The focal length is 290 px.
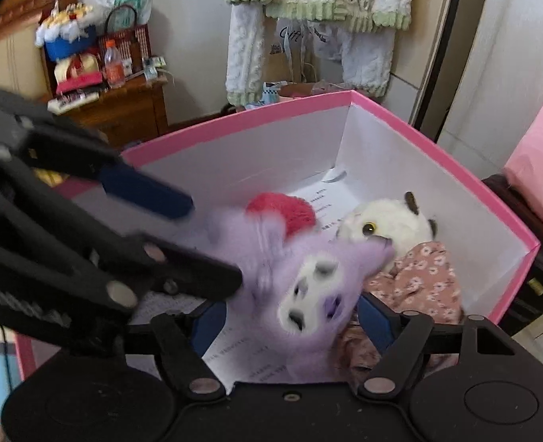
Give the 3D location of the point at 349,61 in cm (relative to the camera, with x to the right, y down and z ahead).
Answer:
(27.1, -57.9, 93.3)

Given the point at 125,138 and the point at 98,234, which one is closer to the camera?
the point at 98,234

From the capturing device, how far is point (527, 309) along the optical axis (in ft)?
1.573

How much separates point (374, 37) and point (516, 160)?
62.7 cm

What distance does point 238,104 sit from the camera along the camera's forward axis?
2.946 ft

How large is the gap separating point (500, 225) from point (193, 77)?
1.423 metres

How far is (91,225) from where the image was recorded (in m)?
0.070

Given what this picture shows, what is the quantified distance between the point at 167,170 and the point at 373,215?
152mm

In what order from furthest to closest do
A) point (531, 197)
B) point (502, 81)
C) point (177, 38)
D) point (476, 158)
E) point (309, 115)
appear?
point (177, 38)
point (476, 158)
point (502, 81)
point (531, 197)
point (309, 115)

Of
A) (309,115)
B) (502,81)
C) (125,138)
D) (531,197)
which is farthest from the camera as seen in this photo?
(125,138)

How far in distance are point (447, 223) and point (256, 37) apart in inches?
30.18

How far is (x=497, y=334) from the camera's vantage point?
0.065 m

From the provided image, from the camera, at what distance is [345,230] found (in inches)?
8.66

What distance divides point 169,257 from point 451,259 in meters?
0.216

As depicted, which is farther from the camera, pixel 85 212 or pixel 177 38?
pixel 177 38

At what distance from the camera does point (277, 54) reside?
1.192m

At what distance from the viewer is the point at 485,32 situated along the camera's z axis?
0.497 meters

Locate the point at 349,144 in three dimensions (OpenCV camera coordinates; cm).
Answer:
(7.6, -7.5, 27.7)

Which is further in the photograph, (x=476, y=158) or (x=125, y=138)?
(x=125, y=138)

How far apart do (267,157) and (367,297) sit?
15.6 cm

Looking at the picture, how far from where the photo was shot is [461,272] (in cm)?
20.3

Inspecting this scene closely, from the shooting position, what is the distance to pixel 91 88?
835mm

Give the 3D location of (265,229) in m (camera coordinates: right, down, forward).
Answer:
(-0.003, 0.005, 0.156)
